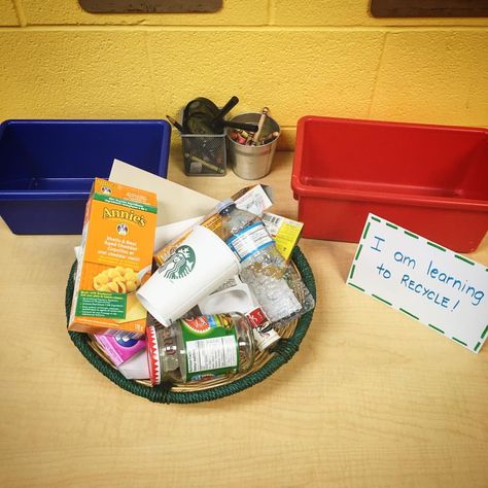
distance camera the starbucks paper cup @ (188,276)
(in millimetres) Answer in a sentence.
Along the camera's viewing axis, the starbucks paper cup @ (188,276) is 805 millimeters out.
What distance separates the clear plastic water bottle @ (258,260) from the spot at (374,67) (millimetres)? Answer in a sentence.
The distance of the clear plastic water bottle @ (258,260) from the spot at (374,67) is about 381 millimeters.
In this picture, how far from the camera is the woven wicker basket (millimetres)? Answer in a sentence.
Seen from the camera, the woven wicker basket lies at a depth of 811 millimeters.
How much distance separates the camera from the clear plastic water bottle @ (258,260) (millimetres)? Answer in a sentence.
From the viewpoint of this photo, the clear plastic water bottle @ (258,260) is 888 millimeters away.
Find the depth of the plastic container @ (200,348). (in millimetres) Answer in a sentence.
The plastic container @ (200,348) appears at a camera distance of 787 millimeters.
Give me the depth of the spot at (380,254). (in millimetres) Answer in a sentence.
The camera sees the spot at (380,254) at a depth of 876 millimeters.
